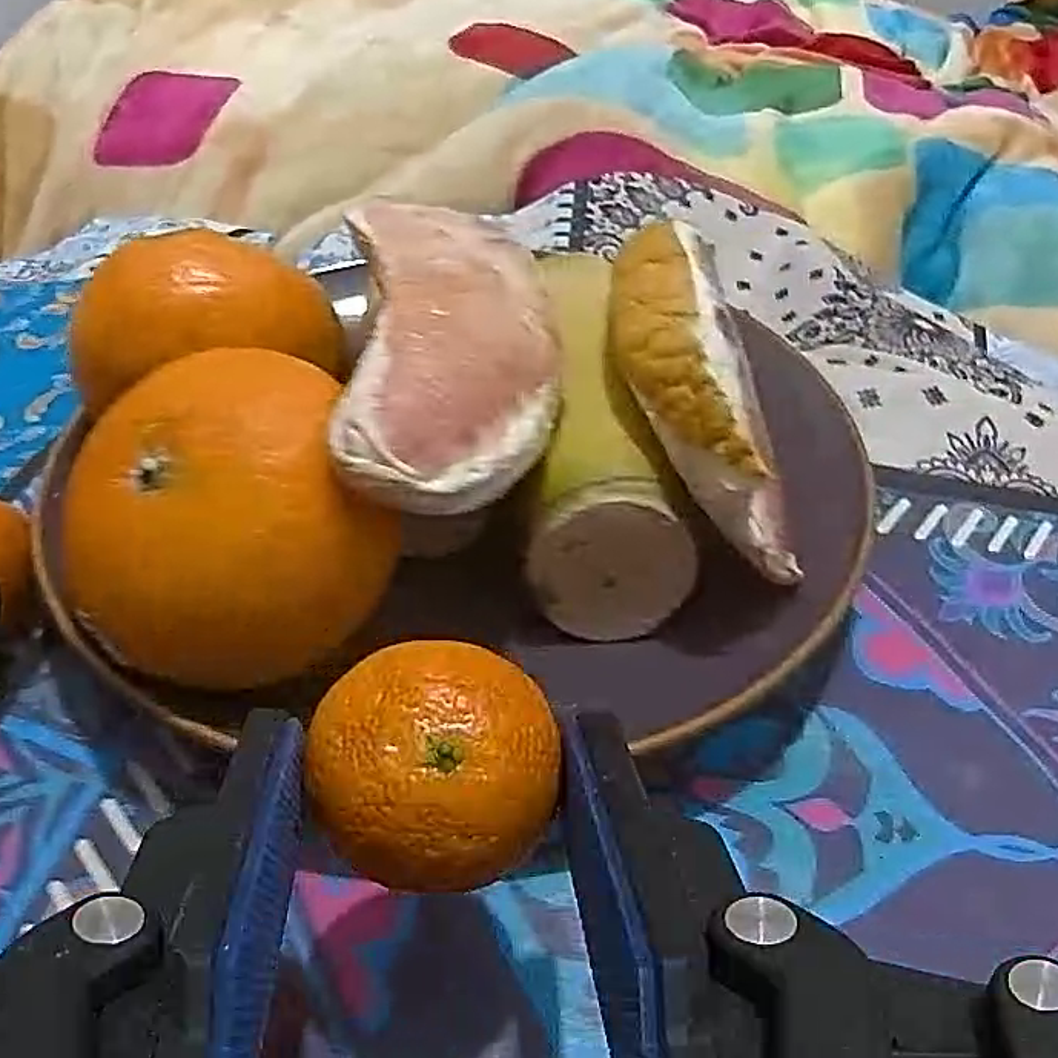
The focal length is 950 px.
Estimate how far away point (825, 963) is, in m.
0.068
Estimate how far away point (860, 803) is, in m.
0.160
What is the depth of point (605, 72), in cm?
47.8
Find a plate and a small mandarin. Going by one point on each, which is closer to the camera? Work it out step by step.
Plate: pixel (802, 462), depth ≈ 20.9 cm
Small mandarin: pixel (433, 763), depth ≈ 10.8 cm
Comparison: 10.8 < 20.9
Closer: small mandarin
